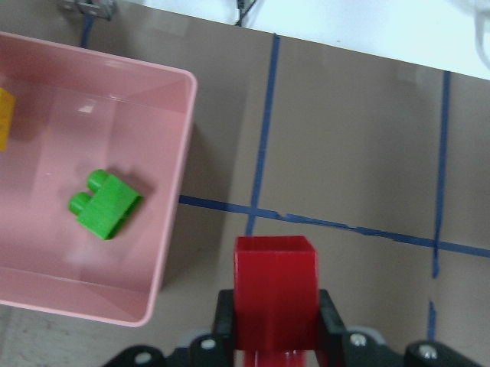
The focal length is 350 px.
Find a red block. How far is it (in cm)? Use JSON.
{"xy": [276, 267], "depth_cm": 13.0}
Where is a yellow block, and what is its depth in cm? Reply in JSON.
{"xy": [8, 99], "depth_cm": 39.9}
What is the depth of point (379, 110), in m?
0.468
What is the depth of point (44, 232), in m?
0.411
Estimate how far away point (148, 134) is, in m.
0.435
